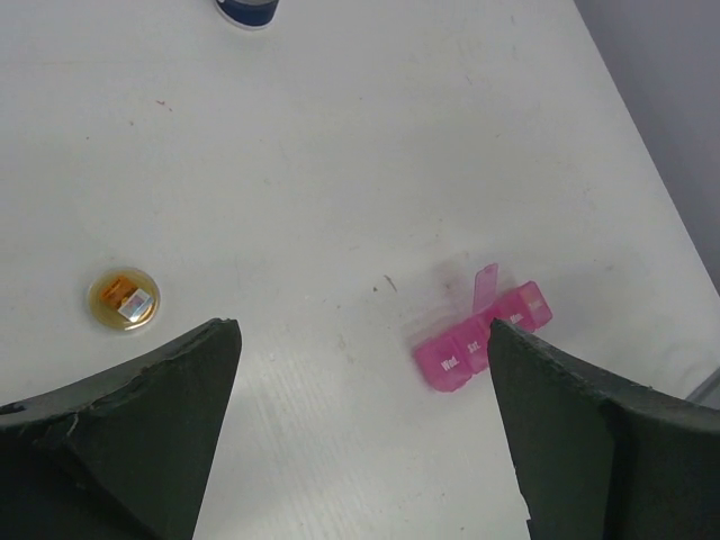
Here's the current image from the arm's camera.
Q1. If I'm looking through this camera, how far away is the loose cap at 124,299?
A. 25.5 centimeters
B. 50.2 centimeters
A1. A.

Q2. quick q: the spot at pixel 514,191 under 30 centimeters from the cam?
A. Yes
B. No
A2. B.

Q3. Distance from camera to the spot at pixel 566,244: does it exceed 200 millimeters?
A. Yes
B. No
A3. A.

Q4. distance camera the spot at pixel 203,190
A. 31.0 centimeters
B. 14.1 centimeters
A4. A.

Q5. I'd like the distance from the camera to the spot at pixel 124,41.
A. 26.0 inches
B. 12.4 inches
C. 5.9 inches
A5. B.

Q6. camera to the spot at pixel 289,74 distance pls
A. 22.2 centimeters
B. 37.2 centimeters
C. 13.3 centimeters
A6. B.

